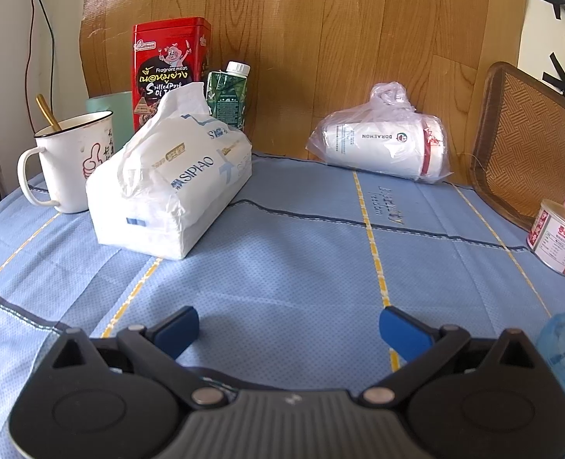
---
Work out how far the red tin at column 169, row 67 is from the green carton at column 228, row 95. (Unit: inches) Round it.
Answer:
3 in
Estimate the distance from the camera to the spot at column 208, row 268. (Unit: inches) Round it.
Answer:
7 in
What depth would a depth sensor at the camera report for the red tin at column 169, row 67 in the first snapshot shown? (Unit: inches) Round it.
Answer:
11 in
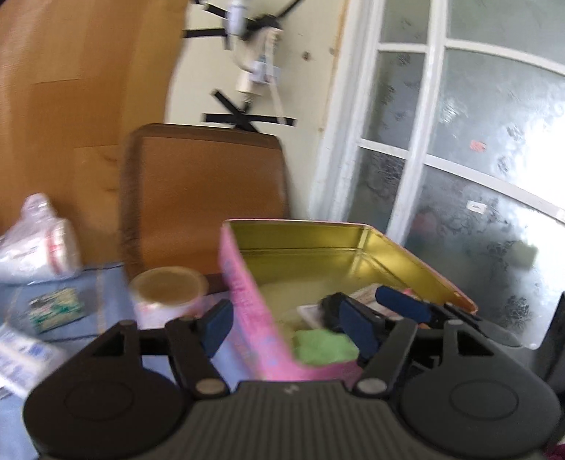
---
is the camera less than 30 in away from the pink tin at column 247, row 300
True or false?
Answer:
True
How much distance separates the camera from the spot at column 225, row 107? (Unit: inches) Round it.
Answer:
20 in
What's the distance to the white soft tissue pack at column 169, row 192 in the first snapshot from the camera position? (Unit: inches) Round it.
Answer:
7 in
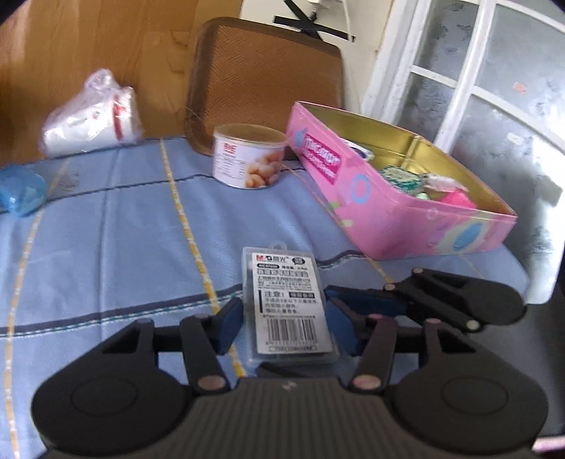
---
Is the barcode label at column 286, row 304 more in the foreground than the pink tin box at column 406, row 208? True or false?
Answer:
True
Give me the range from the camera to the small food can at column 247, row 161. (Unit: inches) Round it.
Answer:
11 in
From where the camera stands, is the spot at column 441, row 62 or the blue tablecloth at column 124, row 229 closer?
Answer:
The blue tablecloth at column 124, row 229
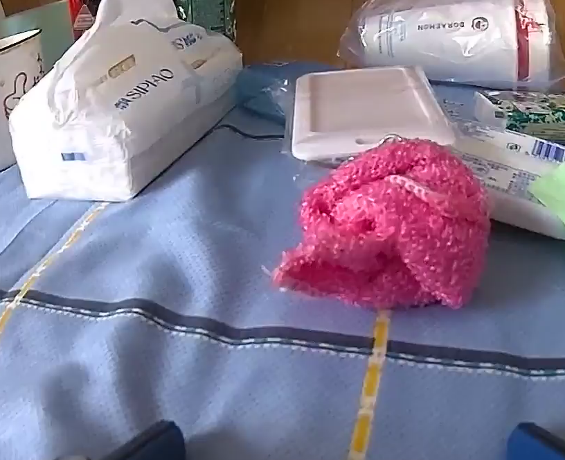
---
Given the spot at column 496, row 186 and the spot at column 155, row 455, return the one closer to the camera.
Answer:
The spot at column 155, row 455
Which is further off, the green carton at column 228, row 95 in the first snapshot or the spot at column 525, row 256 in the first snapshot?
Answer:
The green carton at column 228, row 95 in the first snapshot
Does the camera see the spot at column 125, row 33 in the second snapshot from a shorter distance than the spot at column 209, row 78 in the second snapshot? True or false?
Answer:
True
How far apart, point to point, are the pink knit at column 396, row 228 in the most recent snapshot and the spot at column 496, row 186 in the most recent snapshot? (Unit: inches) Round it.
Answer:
3 in
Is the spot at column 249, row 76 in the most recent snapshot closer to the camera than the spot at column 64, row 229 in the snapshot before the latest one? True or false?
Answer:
False
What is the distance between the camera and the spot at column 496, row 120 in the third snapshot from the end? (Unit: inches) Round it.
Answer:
14 in
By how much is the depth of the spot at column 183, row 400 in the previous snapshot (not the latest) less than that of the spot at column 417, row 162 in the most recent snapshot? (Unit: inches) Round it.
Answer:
5 in
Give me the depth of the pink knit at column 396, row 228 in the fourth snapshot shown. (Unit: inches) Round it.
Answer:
6 in
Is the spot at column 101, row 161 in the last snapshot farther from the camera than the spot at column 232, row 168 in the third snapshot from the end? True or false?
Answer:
False
